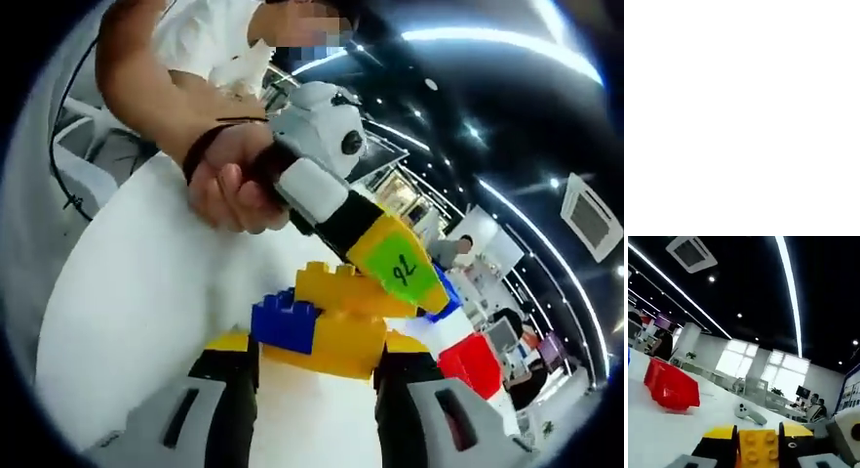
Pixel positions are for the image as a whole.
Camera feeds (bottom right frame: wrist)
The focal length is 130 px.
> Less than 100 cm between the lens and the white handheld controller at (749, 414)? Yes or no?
yes
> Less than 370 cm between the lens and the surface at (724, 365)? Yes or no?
no
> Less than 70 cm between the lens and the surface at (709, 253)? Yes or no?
no
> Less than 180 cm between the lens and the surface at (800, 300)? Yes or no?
no
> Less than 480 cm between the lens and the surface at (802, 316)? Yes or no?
yes
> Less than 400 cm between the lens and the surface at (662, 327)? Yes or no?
yes
